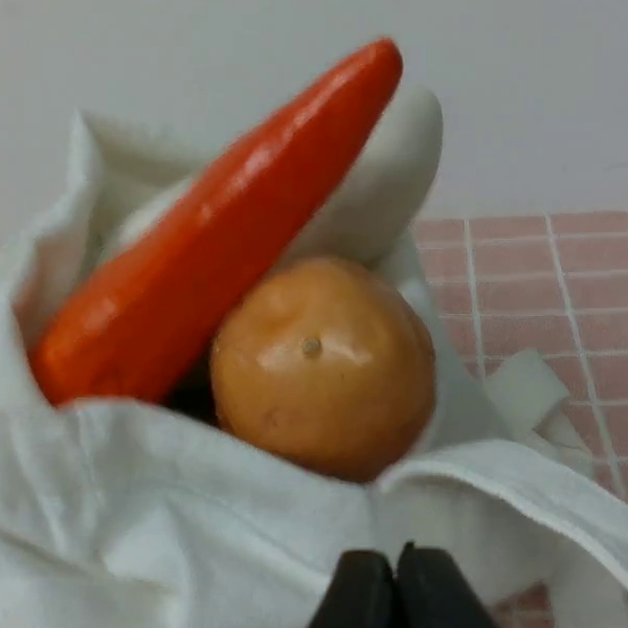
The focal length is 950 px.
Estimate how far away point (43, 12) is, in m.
0.532
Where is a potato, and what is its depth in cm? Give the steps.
Location: (322, 363)
Edges: (225, 319), (432, 410)
Span in pixels = √((432 - 225)² + (410 - 319)²) = 226 px
Real span ≈ 6.3 cm
Depth = focal length · real span / span in pixels = 950 · 6.3 / 226 = 26.5 cm
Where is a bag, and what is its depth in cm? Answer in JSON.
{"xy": [39, 545], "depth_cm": 24.1}
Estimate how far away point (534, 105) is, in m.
0.555
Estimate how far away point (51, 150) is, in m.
0.586
